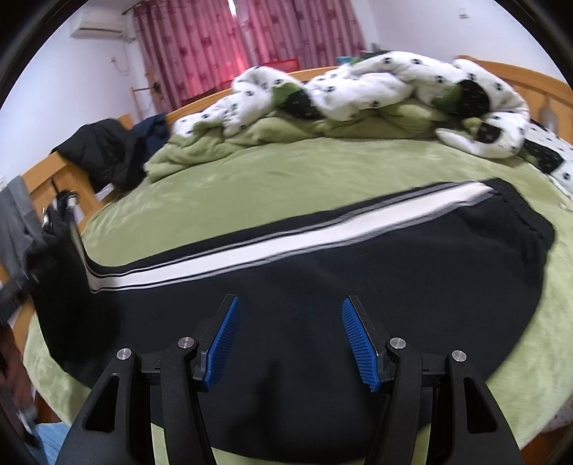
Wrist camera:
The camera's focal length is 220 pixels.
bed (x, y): (287, 175)
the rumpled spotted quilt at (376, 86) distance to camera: 45.7 cm.
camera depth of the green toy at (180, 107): No green toy visible.
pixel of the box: No box in this image.
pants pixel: (322, 322)
